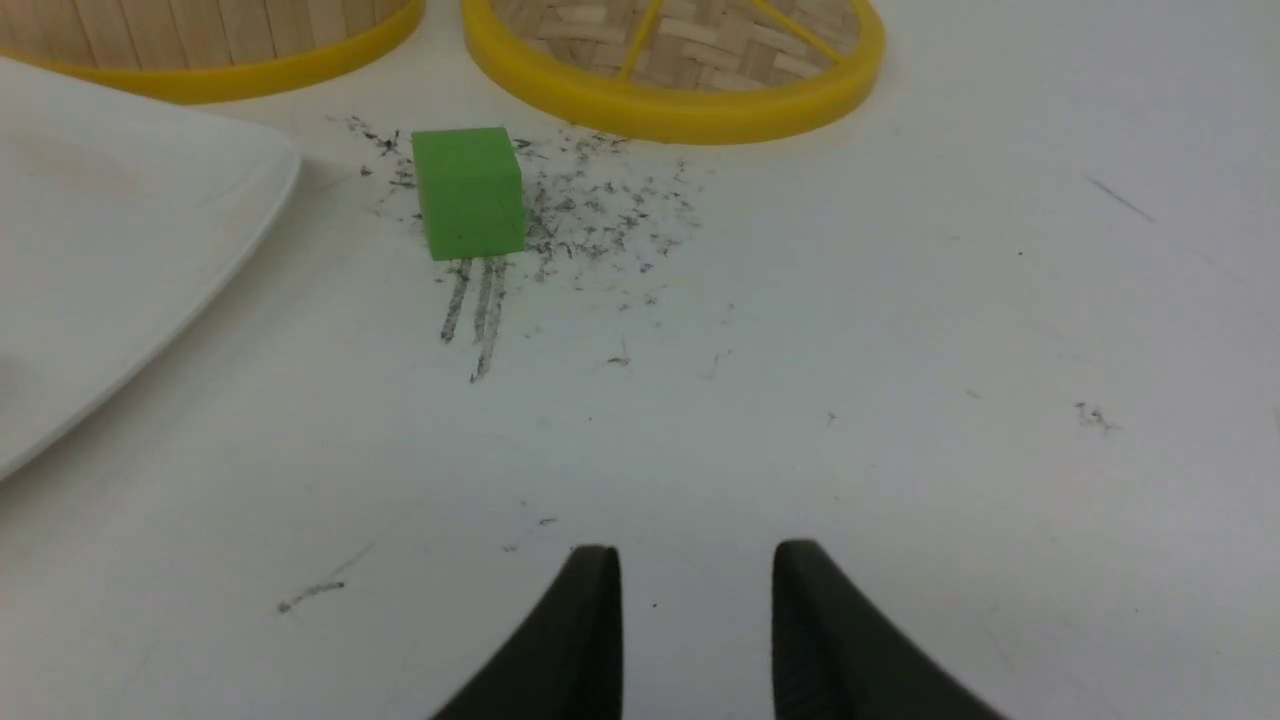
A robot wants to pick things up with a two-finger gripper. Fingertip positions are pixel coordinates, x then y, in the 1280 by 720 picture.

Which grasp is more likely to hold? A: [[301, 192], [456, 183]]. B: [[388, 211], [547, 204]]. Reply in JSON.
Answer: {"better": "B", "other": "finger_hits_object"}

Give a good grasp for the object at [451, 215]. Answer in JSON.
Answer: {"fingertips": [[391, 218], [545, 207]]}

